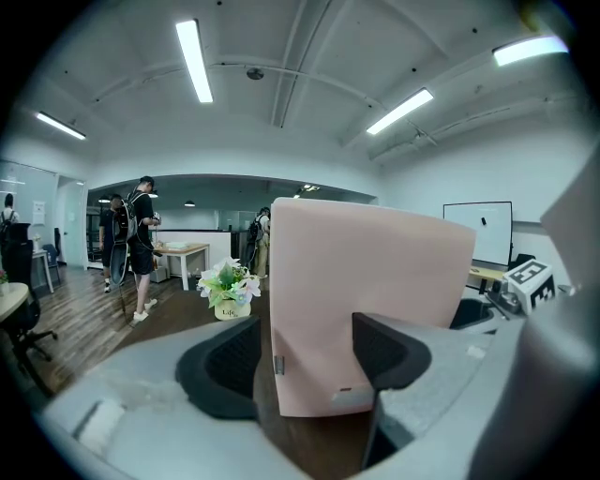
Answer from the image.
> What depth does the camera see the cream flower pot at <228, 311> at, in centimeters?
about 39.1 cm
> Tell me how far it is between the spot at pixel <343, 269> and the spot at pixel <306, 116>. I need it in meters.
about 3.368 m
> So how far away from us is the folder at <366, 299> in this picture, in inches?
about 3.6 in
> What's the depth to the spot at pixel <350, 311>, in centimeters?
about 9.0 cm
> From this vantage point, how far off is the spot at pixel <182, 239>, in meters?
about 2.198 m
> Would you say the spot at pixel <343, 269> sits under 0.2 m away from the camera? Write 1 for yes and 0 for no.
1
